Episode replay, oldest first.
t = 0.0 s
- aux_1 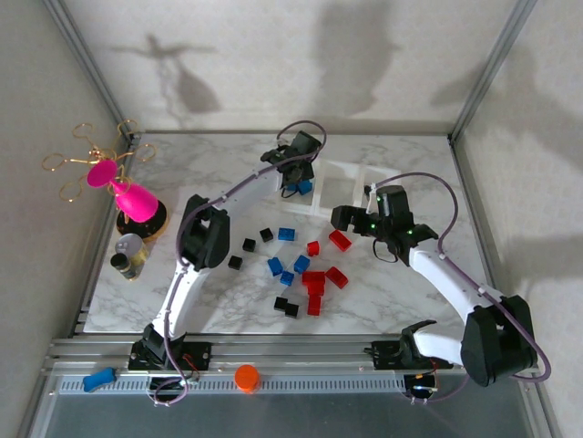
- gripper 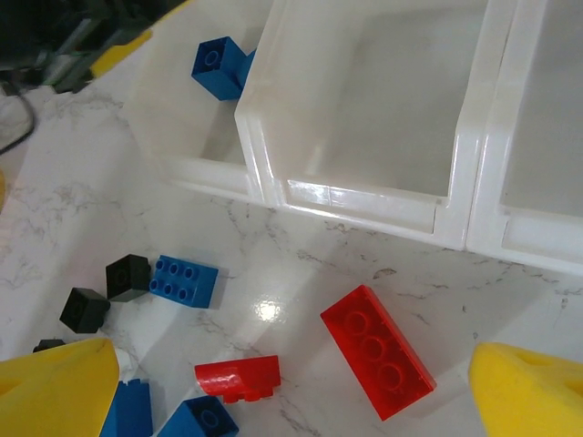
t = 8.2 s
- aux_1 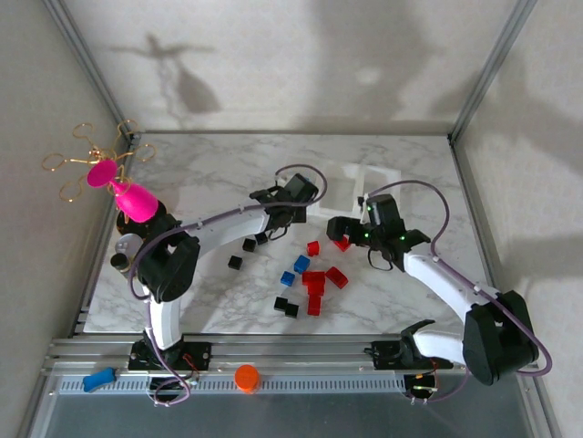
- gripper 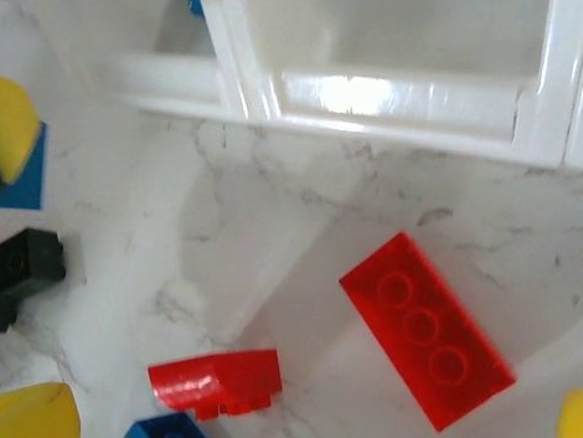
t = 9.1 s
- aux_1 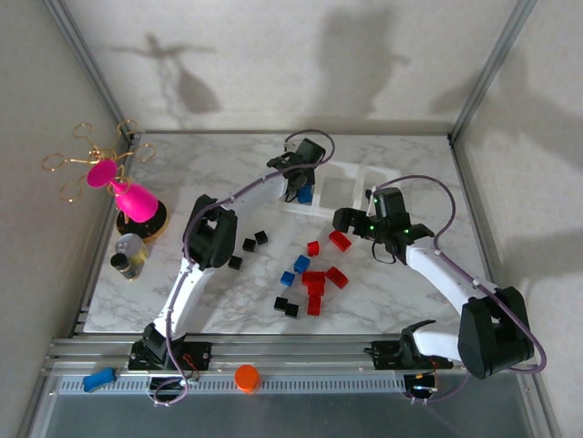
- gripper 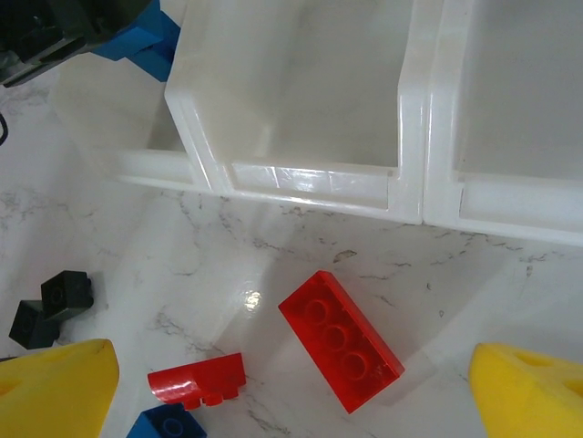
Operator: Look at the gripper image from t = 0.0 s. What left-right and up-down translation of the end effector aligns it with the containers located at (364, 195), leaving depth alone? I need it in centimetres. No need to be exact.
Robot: The lateral and vertical move bringing the gripper in line with the containers located at (364, 195) is 4 cm right and 0 cm up.
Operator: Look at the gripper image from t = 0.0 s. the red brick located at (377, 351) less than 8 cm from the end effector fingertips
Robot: Nope
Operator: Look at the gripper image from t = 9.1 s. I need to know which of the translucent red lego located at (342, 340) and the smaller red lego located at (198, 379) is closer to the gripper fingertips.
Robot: Given the translucent red lego located at (342, 340) and the smaller red lego located at (198, 379), the closer one to the gripper is the translucent red lego.
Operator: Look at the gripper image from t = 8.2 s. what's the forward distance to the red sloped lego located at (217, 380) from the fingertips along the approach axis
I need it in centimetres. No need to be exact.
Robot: Looking down the gripper's axis, the fingertips are behind the red sloped lego located at (217, 380) by 7 cm.
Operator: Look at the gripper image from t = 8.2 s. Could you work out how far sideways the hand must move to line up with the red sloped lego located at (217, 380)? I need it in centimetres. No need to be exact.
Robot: The left/right displacement of the red sloped lego located at (217, 380) relative to the tool tip is 4 cm left.
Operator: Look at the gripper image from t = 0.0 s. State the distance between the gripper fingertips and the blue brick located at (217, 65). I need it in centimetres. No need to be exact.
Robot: The distance separating the blue brick located at (217, 65) from the fingertips is 26 cm.
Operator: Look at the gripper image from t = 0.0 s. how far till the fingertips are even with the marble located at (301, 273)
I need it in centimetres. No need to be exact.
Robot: The marble located at (301, 273) lies ahead of the gripper tips, along the gripper axis, by 14 cm.
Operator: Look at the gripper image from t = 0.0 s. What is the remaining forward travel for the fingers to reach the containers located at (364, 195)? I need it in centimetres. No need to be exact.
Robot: The approach depth from the fingertips to the containers located at (364, 195) is about 11 cm.
